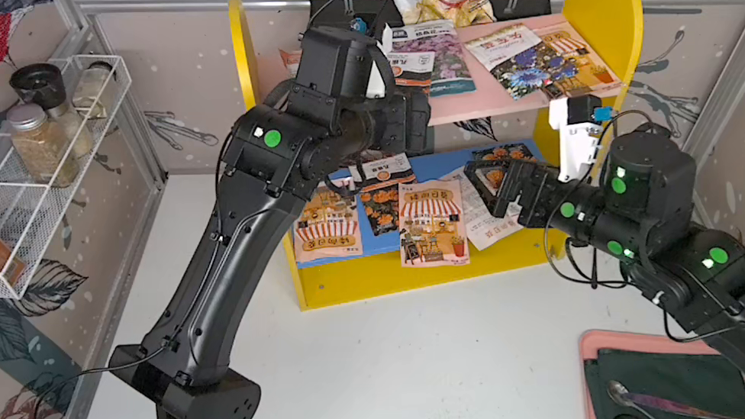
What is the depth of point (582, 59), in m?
0.801
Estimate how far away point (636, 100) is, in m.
1.182
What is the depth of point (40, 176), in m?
0.758
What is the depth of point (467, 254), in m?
0.908
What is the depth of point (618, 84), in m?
0.757
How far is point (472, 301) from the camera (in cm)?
103.3
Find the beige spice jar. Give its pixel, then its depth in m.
(43, 153), 0.734 m
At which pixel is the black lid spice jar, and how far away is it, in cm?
(42, 85), 74.1 cm
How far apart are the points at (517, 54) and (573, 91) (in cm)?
10.3
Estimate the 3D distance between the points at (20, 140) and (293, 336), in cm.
51.1
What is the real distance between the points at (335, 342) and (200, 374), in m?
0.524
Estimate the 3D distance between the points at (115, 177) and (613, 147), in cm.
99.6
